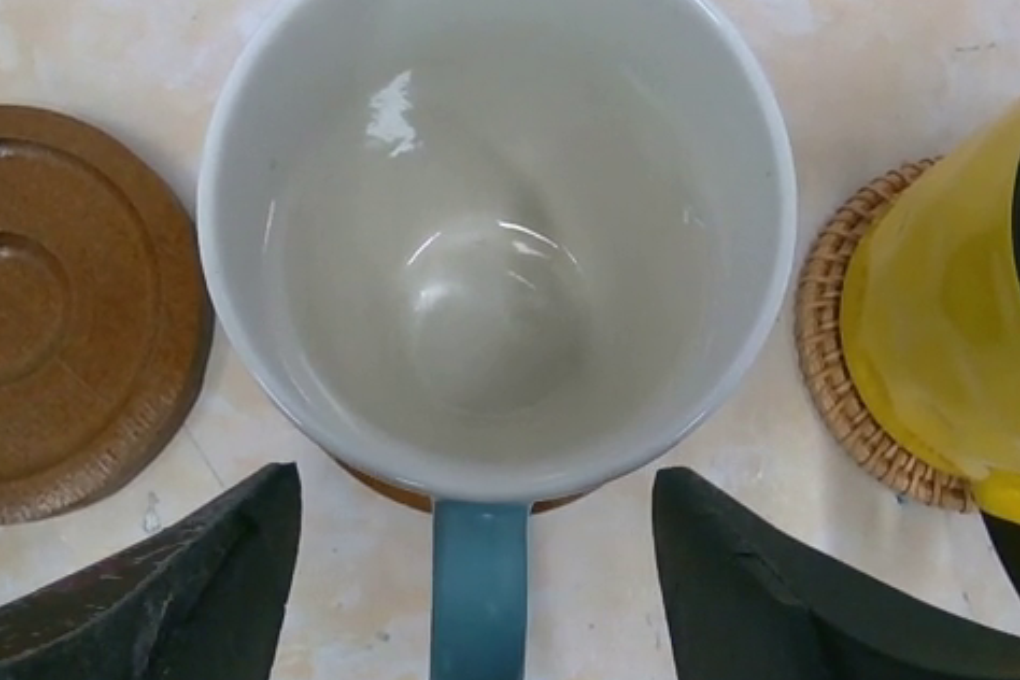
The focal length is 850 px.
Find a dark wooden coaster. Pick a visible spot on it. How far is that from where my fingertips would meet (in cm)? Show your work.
Where the fingertips would meet: at (478, 489), depth ≈ 14.9 cm
Dark wooden coaster: at (13, 319), depth ≈ 21.6 cm
Forward = object depth - fingertip depth = 21.6 - 14.9 = 6.7 cm
Right of the fingertips ≈ -12.2 cm
Down from the fingertips ≈ -3.4 cm
Total distance = √(forward² + right² + down²) = √(6.7² + (-12.2)² + (-3.4)²) = 14.3 cm
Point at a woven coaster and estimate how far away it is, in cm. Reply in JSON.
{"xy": [870, 444], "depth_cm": 21.7}
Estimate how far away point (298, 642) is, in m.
0.214
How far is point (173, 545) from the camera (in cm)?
10.7
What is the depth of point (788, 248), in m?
0.114
